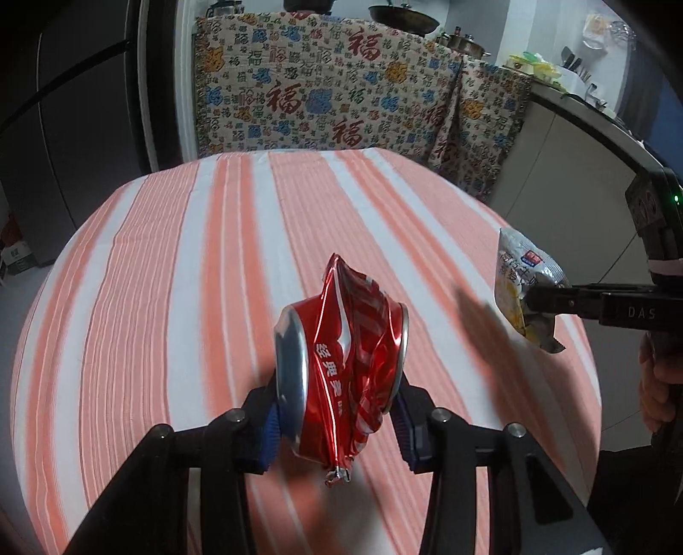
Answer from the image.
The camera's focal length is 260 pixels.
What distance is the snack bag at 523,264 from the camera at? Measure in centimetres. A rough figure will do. 17 centimetres
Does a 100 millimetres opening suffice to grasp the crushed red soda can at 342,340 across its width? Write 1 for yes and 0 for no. 1
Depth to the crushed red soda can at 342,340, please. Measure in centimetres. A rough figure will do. 9 centimetres
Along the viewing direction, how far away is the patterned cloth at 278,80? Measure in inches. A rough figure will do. 24 inches
